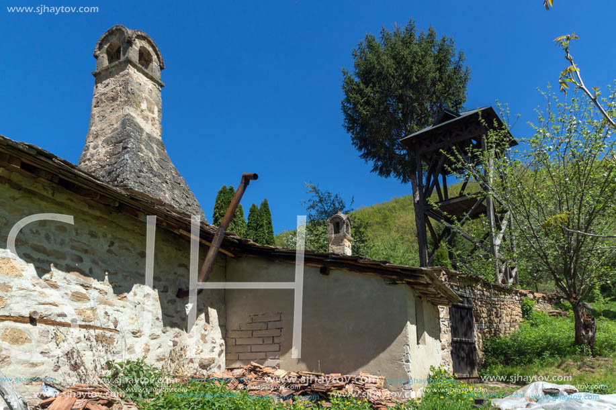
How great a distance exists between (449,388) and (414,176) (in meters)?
12.8

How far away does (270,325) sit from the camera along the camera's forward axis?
23.4 ft

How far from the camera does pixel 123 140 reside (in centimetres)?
835

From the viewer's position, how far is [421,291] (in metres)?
7.13

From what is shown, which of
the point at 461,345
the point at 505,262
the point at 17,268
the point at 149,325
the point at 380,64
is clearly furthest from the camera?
the point at 380,64

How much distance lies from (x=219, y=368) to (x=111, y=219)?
9.64ft

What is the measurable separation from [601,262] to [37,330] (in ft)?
33.9

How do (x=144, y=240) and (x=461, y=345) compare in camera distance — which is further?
(x=461, y=345)

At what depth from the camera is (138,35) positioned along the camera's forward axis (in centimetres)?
945

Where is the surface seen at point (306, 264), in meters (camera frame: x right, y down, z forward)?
(-0.02, 0.95, 7.08)

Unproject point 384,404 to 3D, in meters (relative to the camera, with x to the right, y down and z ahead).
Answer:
(0.99, 2.58, 5.79)

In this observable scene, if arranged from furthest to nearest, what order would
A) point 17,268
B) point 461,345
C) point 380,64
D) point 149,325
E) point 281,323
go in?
1. point 380,64
2. point 461,345
3. point 281,323
4. point 149,325
5. point 17,268

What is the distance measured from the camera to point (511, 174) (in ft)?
34.1

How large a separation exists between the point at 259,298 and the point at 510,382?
5.50 m

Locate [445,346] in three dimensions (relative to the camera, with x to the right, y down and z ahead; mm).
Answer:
(2621, 2711, 8562)

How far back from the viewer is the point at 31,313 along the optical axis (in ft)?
14.8

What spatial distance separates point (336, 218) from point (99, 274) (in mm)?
5903

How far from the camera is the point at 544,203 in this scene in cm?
1009

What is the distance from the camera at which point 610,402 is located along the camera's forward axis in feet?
18.4

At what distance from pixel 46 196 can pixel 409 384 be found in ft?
17.0

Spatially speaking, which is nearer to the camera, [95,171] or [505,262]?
[95,171]

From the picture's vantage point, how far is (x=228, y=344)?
287 inches

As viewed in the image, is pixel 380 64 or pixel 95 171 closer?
pixel 95 171
